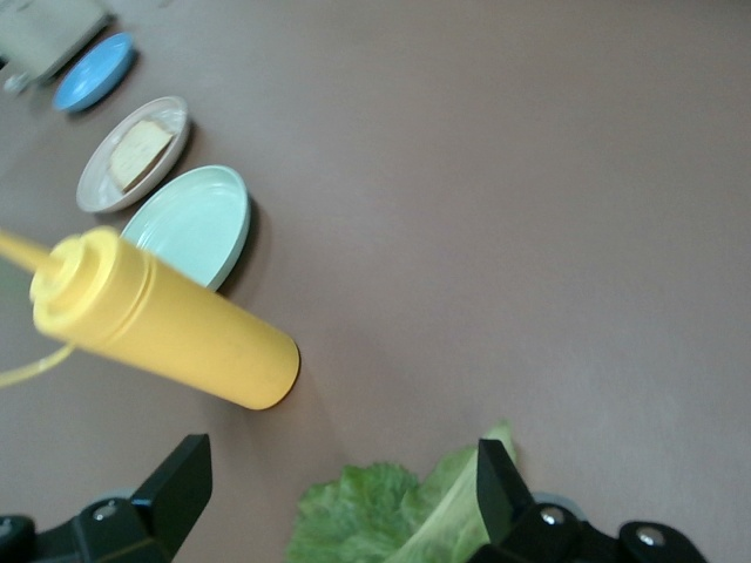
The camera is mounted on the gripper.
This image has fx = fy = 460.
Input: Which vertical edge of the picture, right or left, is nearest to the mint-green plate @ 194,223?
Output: left
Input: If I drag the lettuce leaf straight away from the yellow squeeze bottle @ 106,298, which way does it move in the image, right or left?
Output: right
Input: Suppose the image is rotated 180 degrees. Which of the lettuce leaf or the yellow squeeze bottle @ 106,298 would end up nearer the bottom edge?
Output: the yellow squeeze bottle
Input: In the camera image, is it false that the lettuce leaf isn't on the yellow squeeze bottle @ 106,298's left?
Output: no
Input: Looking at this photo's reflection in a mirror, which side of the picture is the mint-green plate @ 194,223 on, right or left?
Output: right
